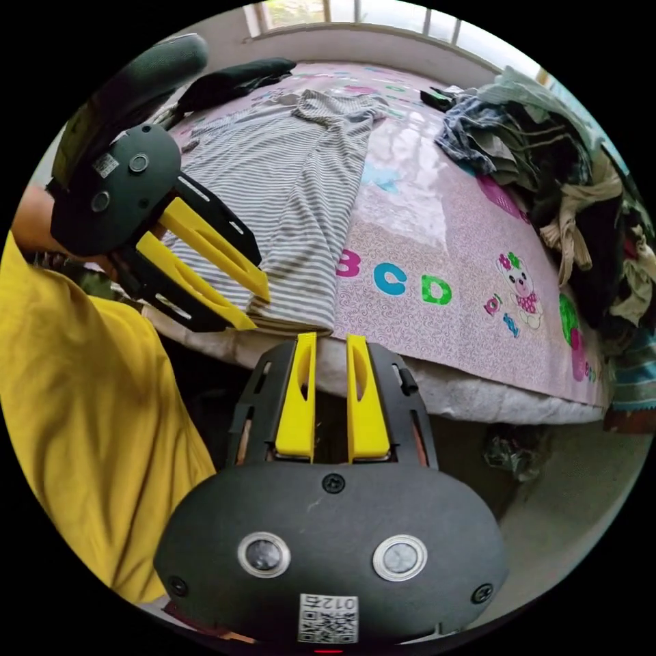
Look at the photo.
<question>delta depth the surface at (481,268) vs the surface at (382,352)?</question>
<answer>~13 cm</answer>
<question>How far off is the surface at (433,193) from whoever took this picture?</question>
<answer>~25 cm</answer>
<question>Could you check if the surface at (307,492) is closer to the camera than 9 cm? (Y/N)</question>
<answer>Y</answer>
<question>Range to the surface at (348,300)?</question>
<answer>~22 cm</answer>
